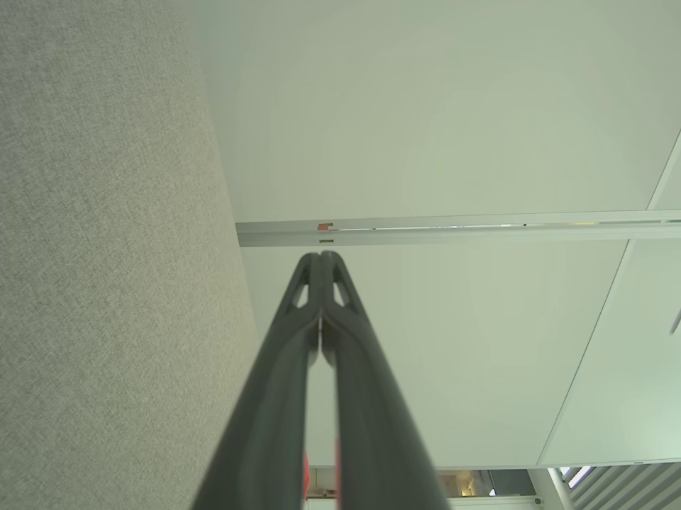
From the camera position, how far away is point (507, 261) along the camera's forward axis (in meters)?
0.892

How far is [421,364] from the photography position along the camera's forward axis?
1095mm

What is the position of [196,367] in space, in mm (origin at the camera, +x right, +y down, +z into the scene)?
(-140, 111, 330)

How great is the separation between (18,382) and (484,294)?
961 mm

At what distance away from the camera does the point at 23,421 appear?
0.151 m

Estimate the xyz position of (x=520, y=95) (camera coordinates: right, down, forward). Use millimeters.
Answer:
(348, -310, 683)

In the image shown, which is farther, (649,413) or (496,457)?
(496,457)

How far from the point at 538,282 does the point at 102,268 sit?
38.58 inches

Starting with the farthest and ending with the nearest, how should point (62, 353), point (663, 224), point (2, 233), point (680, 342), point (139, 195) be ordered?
point (680, 342), point (663, 224), point (139, 195), point (62, 353), point (2, 233)

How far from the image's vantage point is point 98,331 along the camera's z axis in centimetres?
19.9

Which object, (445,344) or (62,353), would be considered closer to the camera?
(62,353)

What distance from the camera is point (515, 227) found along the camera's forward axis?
834 millimetres

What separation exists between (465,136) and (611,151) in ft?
1.014

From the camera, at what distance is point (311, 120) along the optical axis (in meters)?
0.702

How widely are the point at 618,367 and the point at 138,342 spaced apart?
1.311m

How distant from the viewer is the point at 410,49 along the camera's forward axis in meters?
0.636

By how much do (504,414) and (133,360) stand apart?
130.7 centimetres

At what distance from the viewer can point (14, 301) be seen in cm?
14.5

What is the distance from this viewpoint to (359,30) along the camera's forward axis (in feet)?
2.025

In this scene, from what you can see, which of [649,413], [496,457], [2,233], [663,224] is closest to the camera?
[2,233]

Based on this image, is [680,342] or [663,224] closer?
[663,224]

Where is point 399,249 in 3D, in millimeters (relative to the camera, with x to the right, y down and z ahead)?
(144, -15, 873)

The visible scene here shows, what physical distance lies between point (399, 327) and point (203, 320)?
74.6cm
